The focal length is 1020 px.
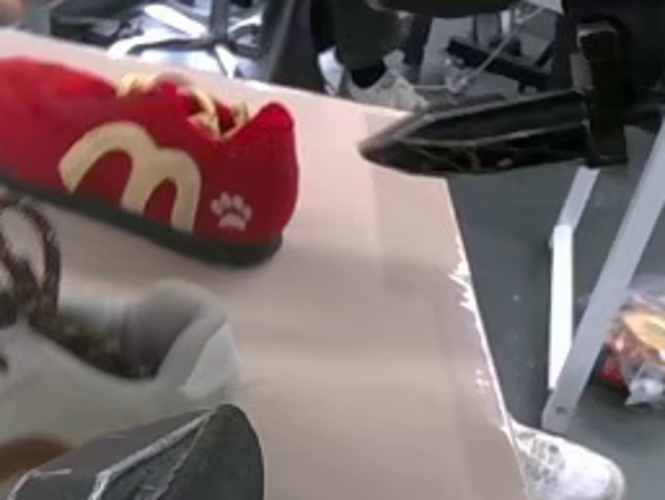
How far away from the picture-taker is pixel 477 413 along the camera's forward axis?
404 mm

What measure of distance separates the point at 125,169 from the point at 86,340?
0.566 ft

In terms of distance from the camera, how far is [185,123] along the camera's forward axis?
0.461m

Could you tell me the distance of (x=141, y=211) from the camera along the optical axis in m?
0.476

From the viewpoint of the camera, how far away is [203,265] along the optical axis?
470 mm

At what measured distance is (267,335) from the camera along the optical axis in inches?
16.81

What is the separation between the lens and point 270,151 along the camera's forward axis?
0.465 m

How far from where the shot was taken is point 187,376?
32.3 centimetres

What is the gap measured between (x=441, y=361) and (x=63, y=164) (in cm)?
19.0

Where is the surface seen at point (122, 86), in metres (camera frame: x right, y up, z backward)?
(-0.089, 0.070, -0.475)

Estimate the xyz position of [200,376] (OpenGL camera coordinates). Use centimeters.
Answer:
(-4.1, -4.1, -33.2)

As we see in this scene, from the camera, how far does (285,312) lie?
1.463ft

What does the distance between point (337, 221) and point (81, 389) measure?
0.237 m

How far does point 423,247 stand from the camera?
1.705 ft

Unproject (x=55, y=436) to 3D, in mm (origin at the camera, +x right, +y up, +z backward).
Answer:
(-80, -55, -308)
